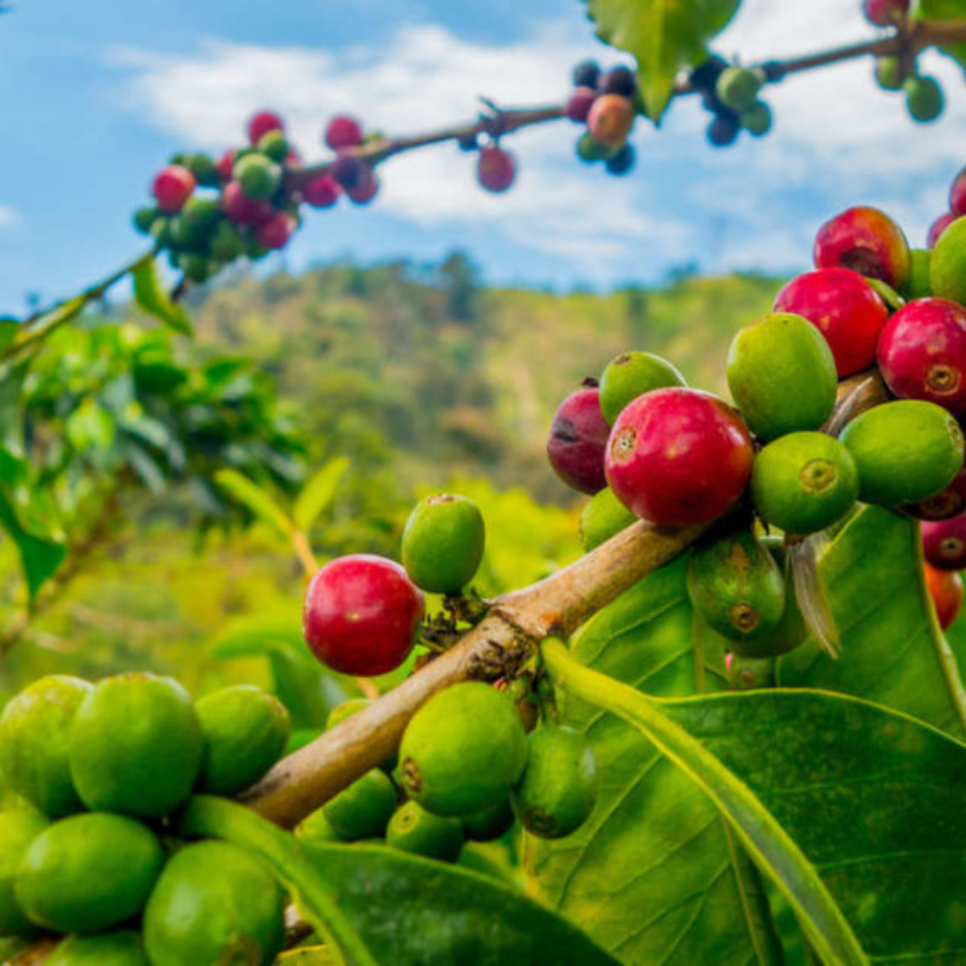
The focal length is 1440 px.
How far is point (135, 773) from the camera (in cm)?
13.5
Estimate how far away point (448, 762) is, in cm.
13.8
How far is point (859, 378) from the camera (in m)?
0.185
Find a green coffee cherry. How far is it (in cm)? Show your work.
Position in the image: (88, 872)
Edge pixels: (17, 899), (160, 844)
Size in the image = √((160 − 17)² + (899 − 844)²) = 153 px
Physical size ≈ 1.4 cm
Distance from the camera = focal length × physical size ÷ size in the image = 1440 × 1.4 ÷ 153 = 13.2 cm
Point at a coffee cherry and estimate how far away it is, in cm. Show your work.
Position in the image: (678, 457)
Edge pixels: (606, 463), (752, 451)
Size in the image = √((752 − 606)² + (463 − 451)²) = 146 px
Physical size ≈ 1.6 cm
Distance from the camera = focal length × physical size ÷ size in the image = 1440 × 1.6 ÷ 146 = 15.8 cm
